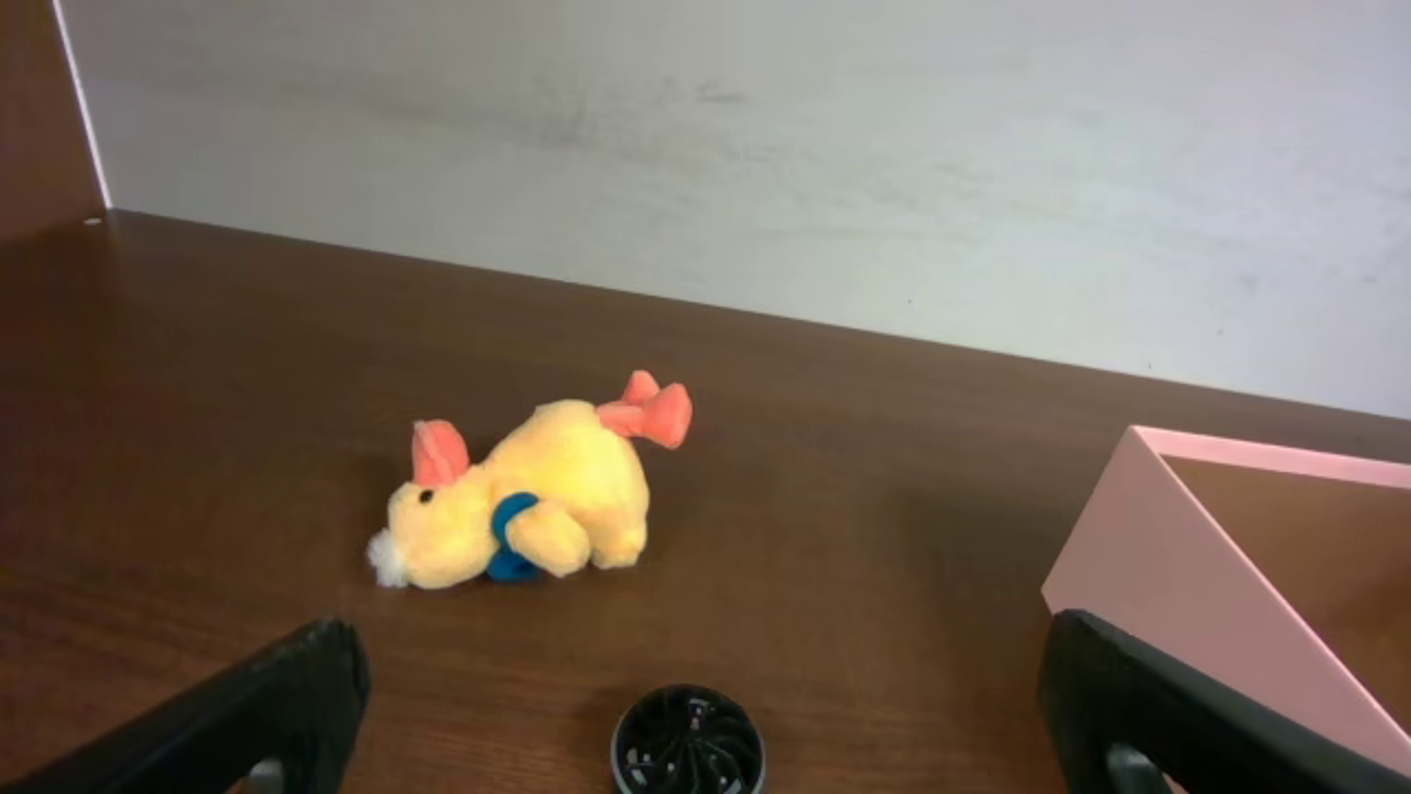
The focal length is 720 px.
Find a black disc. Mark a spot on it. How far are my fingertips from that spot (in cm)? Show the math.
Where the fingertips would meet: at (702, 652), depth: about 9.5 cm
Black disc: at (688, 748), depth: about 23.6 cm
Ahead = object depth - fingertip depth = 23.6 - 9.5 = 14.1 cm
Right of the fingertips: about -0.6 cm
Down from the fingertips: about 8.2 cm
Straight-line distance = sqrt(ahead^2 + right^2 + down^2) = sqrt(14.1^2 + (-0.6)^2 + 8.2^2) = 16.3 cm
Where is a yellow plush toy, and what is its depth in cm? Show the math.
Pixel: (512, 517)
Edge pixels: (518, 428), (551, 572)
Apparent span = sqrt((551 - 518)^2 + (572 - 428)^2) = 148 px
Real span: about 6.6 cm
Distance = focal length * real span / apparent span = 720 * 6.6 / 148 = 32.1 cm
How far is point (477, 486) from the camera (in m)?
0.31
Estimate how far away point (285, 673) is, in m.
0.08
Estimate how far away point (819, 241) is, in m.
0.58
